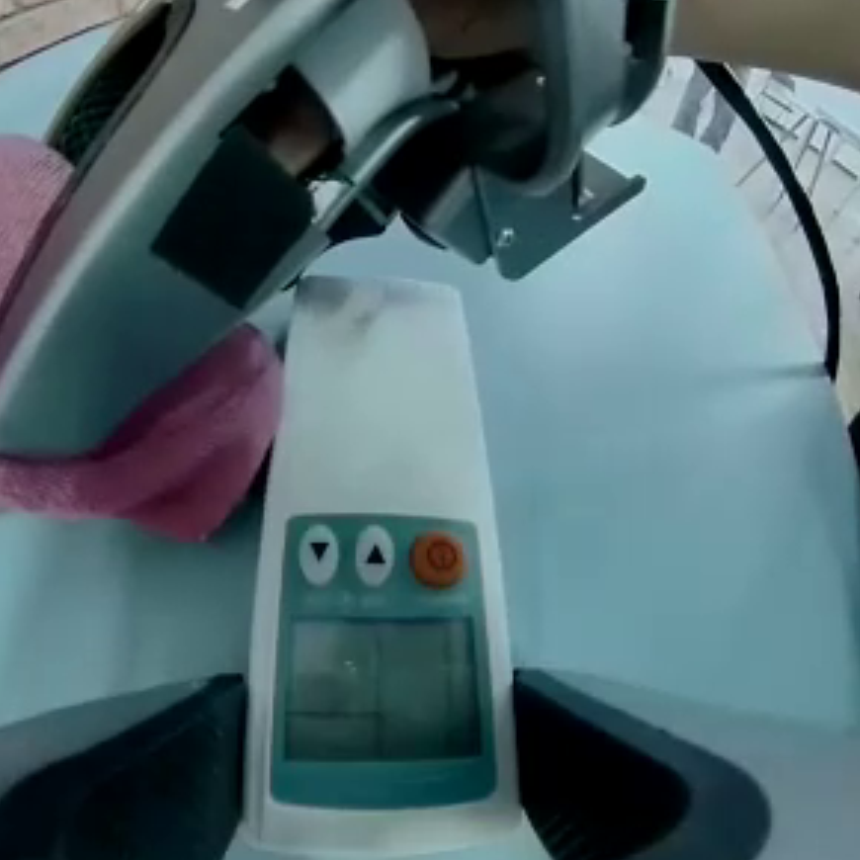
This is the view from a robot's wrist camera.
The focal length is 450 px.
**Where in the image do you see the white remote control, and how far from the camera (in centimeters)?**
(378, 600), 9.0 centimeters

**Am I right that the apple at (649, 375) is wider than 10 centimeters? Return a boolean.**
apple not visible

